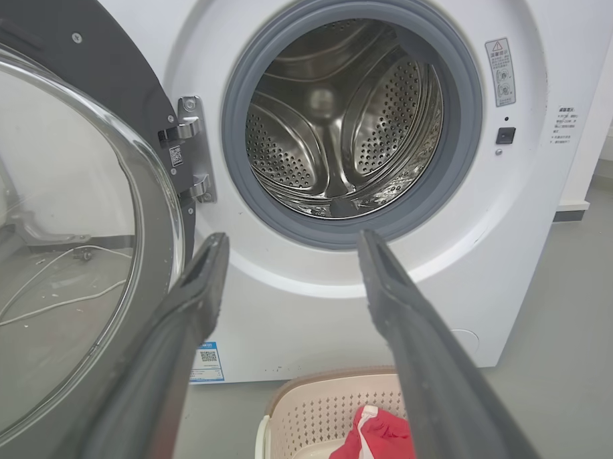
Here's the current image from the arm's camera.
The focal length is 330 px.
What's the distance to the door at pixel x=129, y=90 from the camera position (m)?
0.298m
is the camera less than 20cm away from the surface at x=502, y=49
nope
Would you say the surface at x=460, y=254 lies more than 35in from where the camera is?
nope
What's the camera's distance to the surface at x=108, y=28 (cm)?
26.8cm
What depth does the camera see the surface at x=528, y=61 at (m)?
0.385m
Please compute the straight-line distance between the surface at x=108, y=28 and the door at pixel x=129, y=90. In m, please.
0.053m
